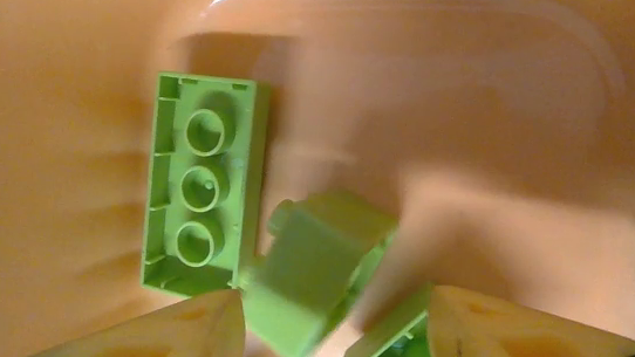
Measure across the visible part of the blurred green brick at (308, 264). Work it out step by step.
Physical size ≈ 4.1 cm
Edge pixels: (262, 339), (352, 196)
Size in pixels = √((352 - 262)² + (339 - 196)²) = 169 px
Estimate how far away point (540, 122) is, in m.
0.113
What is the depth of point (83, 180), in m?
0.116
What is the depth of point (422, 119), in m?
0.121
